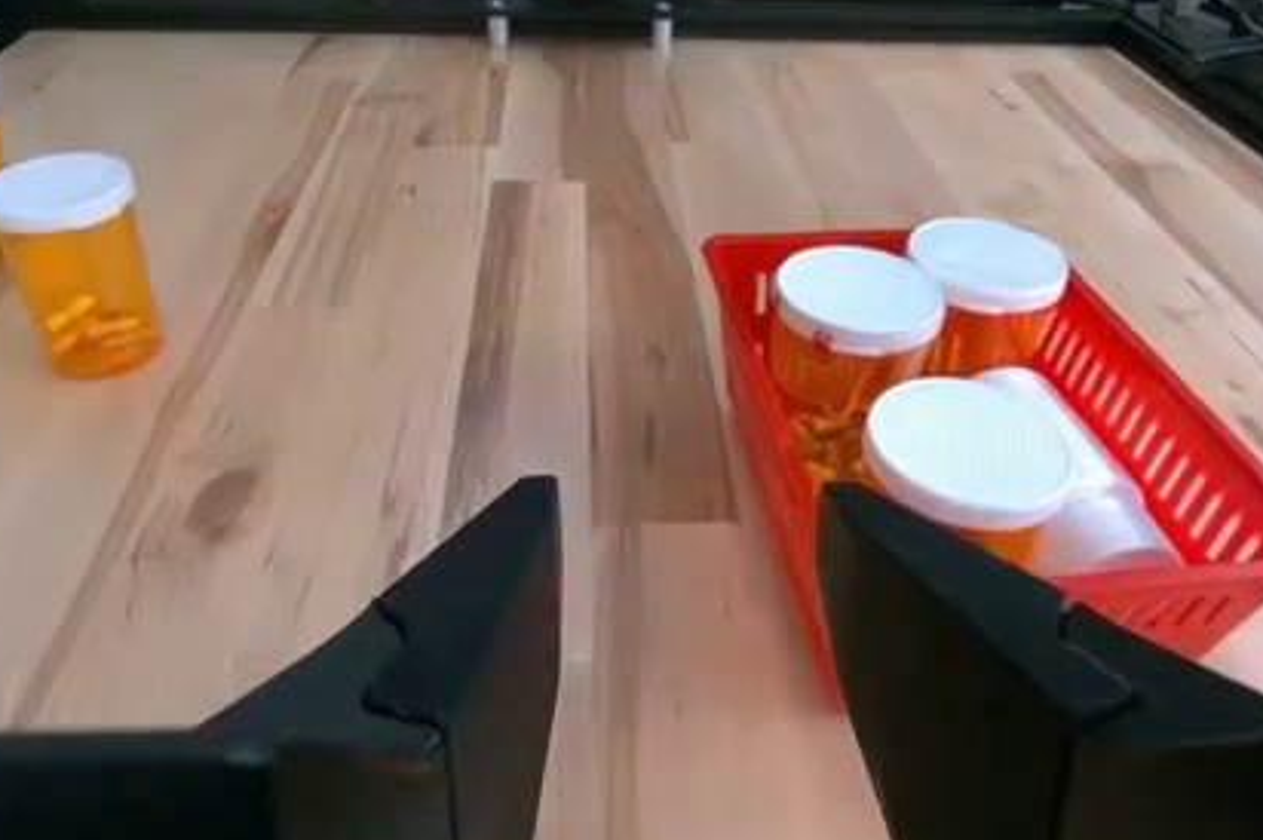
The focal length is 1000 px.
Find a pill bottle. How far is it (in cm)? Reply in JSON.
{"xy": [56, 203], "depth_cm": 30.9}
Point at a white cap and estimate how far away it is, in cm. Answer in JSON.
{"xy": [997, 265], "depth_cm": 28.7}
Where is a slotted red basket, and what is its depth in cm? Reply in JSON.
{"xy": [1249, 538], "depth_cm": 22.7}
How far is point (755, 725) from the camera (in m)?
0.238
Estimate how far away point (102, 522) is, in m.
0.287
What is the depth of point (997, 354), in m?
0.285
